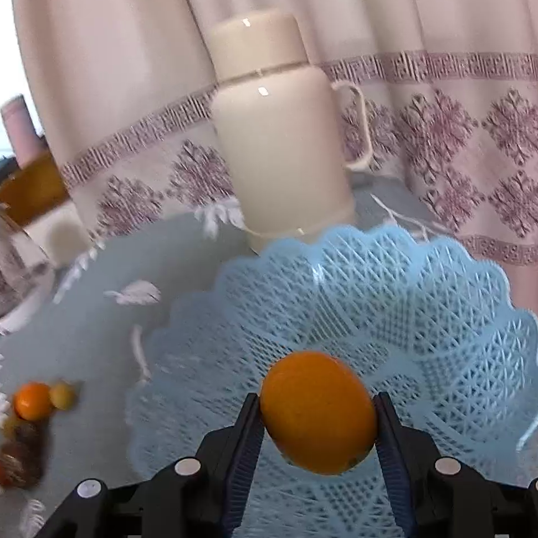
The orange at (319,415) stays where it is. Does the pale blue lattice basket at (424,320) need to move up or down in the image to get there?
Down.
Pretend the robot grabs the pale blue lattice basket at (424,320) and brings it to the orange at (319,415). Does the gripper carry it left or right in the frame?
Left.
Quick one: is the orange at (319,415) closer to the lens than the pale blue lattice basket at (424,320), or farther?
Closer.
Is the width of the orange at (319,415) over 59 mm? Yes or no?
No.
